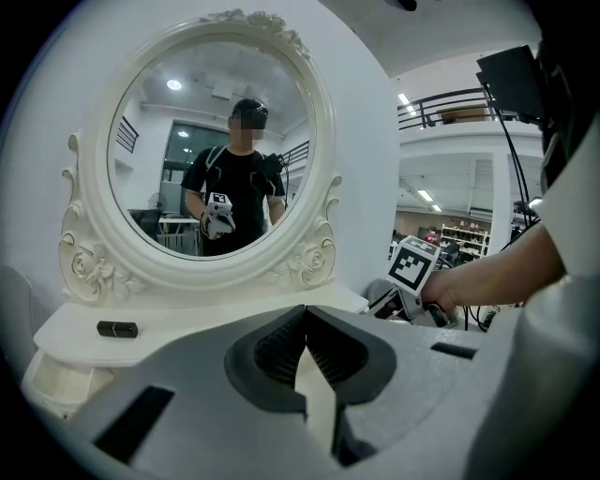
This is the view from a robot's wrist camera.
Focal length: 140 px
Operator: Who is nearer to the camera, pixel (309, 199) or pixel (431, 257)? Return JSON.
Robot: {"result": "pixel (431, 257)"}
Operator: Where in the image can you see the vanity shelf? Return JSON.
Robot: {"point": [198, 322]}
